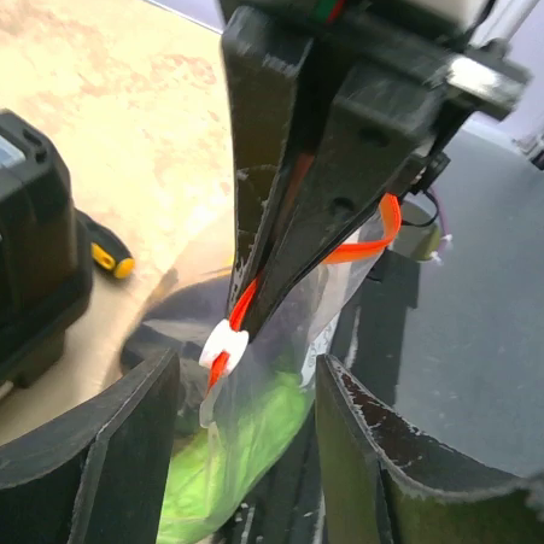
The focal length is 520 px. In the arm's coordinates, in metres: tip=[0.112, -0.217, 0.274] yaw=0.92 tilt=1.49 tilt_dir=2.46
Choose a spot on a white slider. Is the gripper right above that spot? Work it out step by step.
White slider: pixel (224, 344)
Where the gripper would land: (148, 536)
Offset right in the picture ≈ -0.001 m
Offset up in the picture ≈ 0.022 m
Picture right, in the arm's axes = (cos(yaw), sin(yaw)) = (cos(0.92), sin(0.92)) = (0.606, 0.796)
Picture up, in the arm's axes = (-sin(yaw), cos(yaw)) = (-0.796, 0.606)
Move = offset right · picture right + offset up · picture up = -0.001 · (0.606, 0.796) + 0.022 · (-0.796, 0.606) = (-0.018, 0.013) m
Target = tip + move = (0.112, -0.217) + (-0.018, 0.013) = (0.094, -0.204) m
Length of the move = √((-0.018)² + 0.013²) = 0.022 m
Lined up (within 0.02 m)? 0.022 ≥ 0.02, so no
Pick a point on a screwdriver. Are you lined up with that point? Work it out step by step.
Screwdriver: pixel (107, 252)
Where the gripper would land: (148, 536)
Offset right in the picture ≈ -0.067 m
Offset up in the picture ≈ 0.209 m
Picture right, in the arm's axes = (cos(yaw), sin(yaw)) = (cos(0.92), sin(0.92)) = (0.606, 0.796)
Picture up, in the arm's axes = (-sin(yaw), cos(yaw)) = (-0.796, 0.606)
Move = offset right · picture right + offset up · picture up = -0.067 · (0.606, 0.796) + 0.209 · (-0.796, 0.606) = (-0.207, 0.073) m
Target = tip + move = (0.112, -0.217) + (-0.207, 0.073) = (-0.095, -0.144) m
Length of the move = √((-0.207)² + 0.073²) = 0.219 m
Lined up (within 0.02 m)? 0.219 ≥ 0.02, so no
